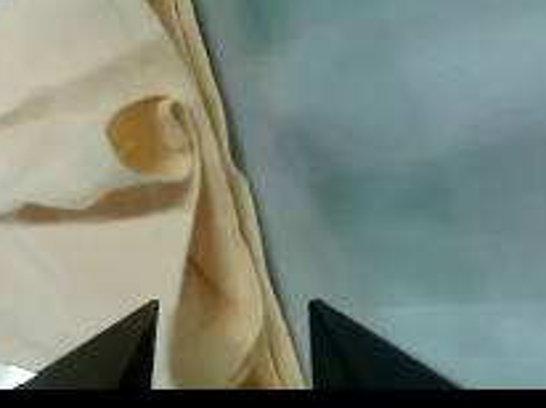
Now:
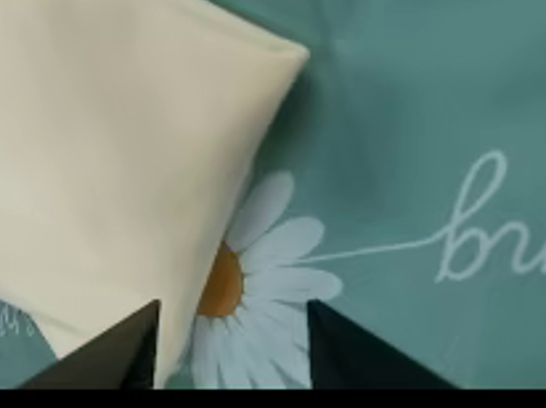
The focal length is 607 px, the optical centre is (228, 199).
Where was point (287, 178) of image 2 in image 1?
out of view
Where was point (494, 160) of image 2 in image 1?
out of view
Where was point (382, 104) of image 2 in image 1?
out of view
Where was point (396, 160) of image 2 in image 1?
out of view
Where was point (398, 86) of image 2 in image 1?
out of view
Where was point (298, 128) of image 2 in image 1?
out of view
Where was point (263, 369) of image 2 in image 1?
out of view
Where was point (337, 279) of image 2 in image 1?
out of view
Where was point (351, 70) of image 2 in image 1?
out of view
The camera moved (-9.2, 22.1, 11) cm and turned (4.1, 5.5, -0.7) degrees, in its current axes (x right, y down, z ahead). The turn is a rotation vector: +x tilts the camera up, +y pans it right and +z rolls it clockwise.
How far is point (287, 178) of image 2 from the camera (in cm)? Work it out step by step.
In image 1: out of view, so can't triangulate
Estimated depth ≈ 21.2 cm
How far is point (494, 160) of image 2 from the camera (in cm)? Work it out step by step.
In image 1: out of view, so can't triangulate
Estimated depth ≈ 16.9 cm
